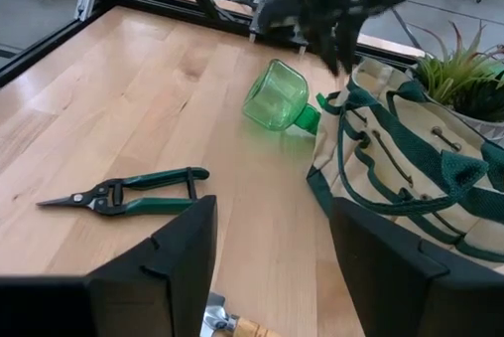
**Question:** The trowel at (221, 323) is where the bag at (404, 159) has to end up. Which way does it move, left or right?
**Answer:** left

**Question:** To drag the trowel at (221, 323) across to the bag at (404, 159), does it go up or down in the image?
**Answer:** up

